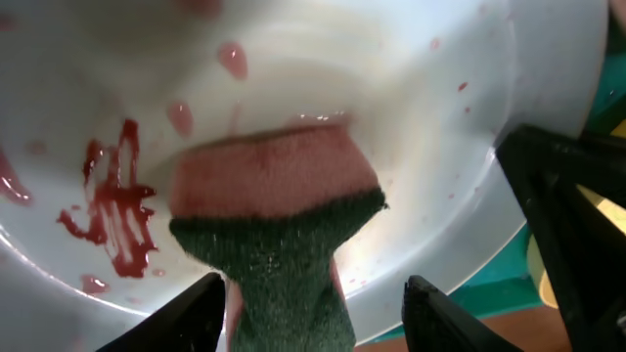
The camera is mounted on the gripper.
[request] How far apart are the jaw tips and the sponge seen at x=279, y=186? Tell me briefly.
[reply] The gap is 0.035m.
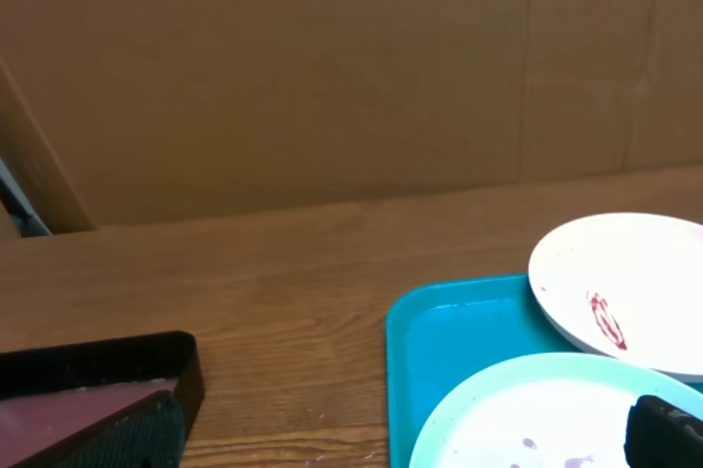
[request] How far apart are the jaw tips and the white plate seen at x=664, y=293? Tell me briefly.
[reply] The gap is 0.342m.
